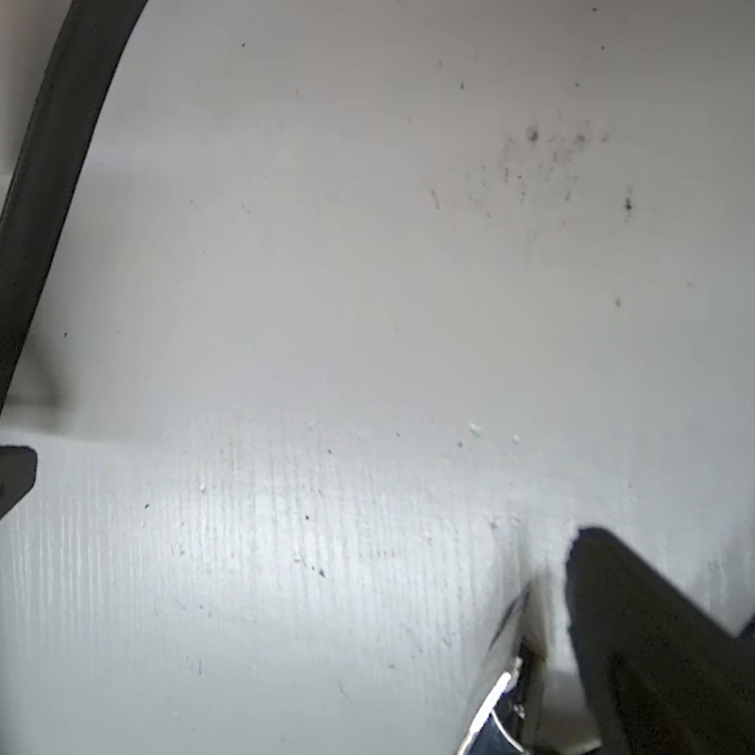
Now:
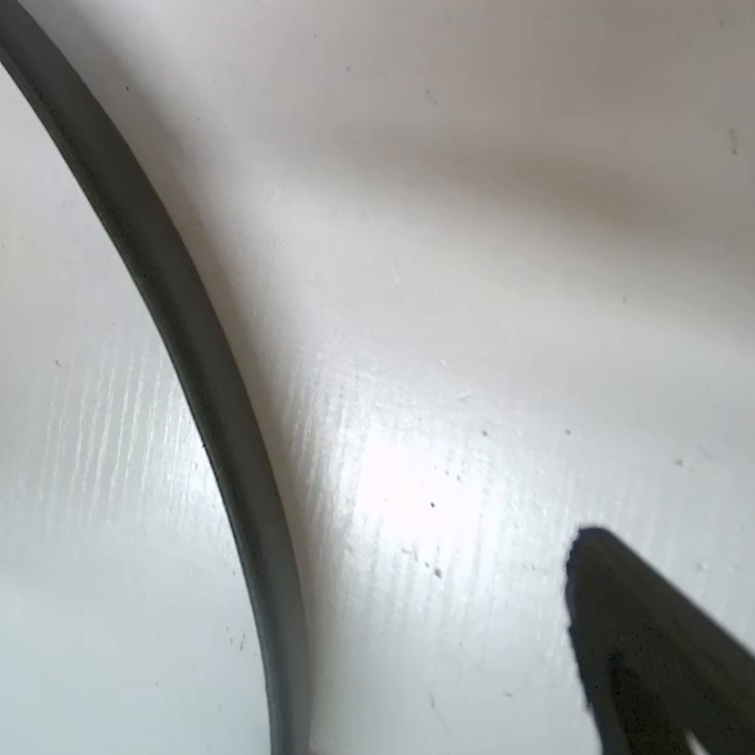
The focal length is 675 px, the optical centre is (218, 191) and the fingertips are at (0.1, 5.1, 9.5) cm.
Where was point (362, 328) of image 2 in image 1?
[232, 394]
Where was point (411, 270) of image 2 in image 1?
[256, 338]
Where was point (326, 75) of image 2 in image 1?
[178, 208]
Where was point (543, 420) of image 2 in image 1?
[367, 431]
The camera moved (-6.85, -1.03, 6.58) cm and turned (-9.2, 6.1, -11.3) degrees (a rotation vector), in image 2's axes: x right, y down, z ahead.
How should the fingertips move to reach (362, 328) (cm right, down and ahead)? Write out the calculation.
Match in image 1: (232, 394)
Lens distortion: small
Corrected for the turn = (232, 394) rotated by (9.2, -6.1, 11.3) degrees = (133, 274)
Disparity in x = 133 - 362 = -229 px
Pixels from centre = 133 - 218 = -85 px
Depth = (focal length * move right - pixels from centre * move ahead) / disparity = (675 * (-6.85) - (-85) * 6.58) / (-229) = (-4623.75 - (-559.3)) / (-229) = -4064.45 / (-229) = 17.7 cm
Right of the camera: about 3.8 cm
Down from the camera: about 3.4 cm
Offset = (right, down, depth) - fingertips = (3.8, 3.4, 17.7) - (0.1, 5.1, 9.5) = (3.7, -1.7, 8.2) cm
Between the fingers? no
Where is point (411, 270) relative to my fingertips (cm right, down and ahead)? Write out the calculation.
Match in image 1: (256, 338)
Lens distortion: small
Corrected for the turn = (256, 338) rotated by (9.2, -6.1, 11.3) degrees = (166, 226)
Disparity in x = 166 - 411 = -245 px
Pixels from centre = 166 - 218 = -52 px
Depth = (focal length * move right - pixels from centre * move ahead) / disparity = (675 * (-6.85) - (-52) * 6.58) / (-245) = (-4623.75 - (-342.16)) / (-245) = -4281.59 / (-245) = 17.5 cm
Right of the camera = (x - centre x) * depth / focal length = (411 - 218) * 17.5 / 675 = 5.0 cm
Down from the camera = (y - centre y) * depth / focal length = (270 - 191) * 17.5 / 675 = 2.0 cm
Offset = (right, down, depth) - fingertips = (5.0, 2.0, 17.5) - (0.1, 5.1, 9.5) = (4.9, -3.1, 8.0) cm
Between the fingers? no
